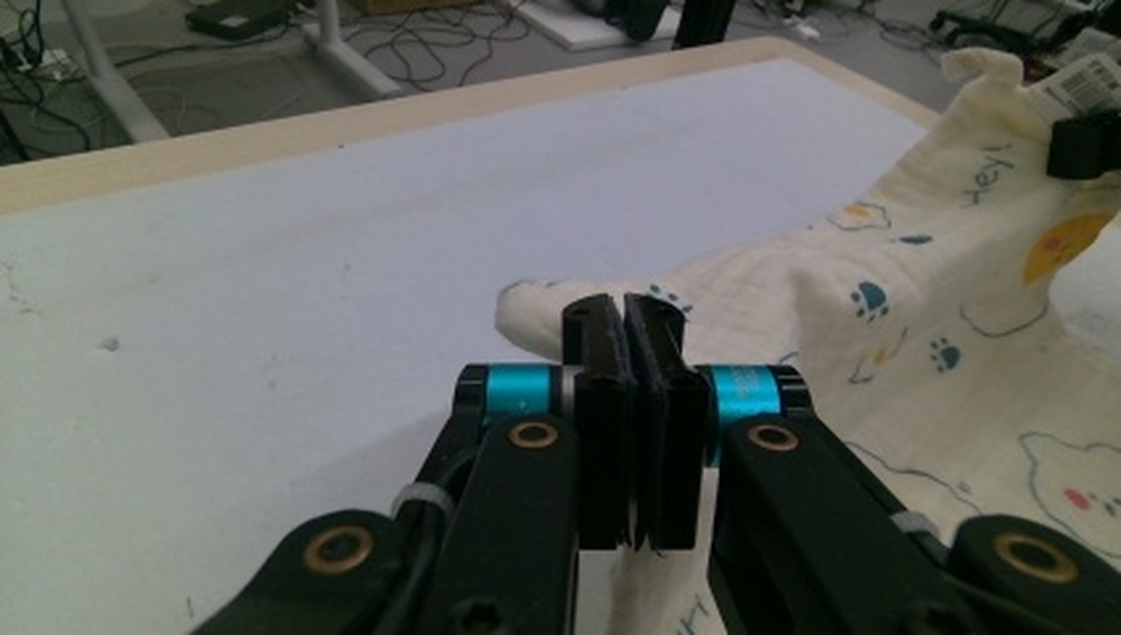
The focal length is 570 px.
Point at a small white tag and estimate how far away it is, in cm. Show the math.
Position in the image: (1080, 91)
Opposite edges: (1071, 64), (1081, 111)
Apparent size = √((1081 − 1071)² + (111 − 64)²) = 48 px
Physical size ≈ 1.7 cm
Distance from the camera = focal length × physical size / apparent size = 570 × 1.7 / 48 = 20.2 cm
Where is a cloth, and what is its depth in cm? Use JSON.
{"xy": [889, 297], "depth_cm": 18.0}
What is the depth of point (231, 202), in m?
0.257
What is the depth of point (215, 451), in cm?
17.4
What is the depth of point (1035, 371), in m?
0.250
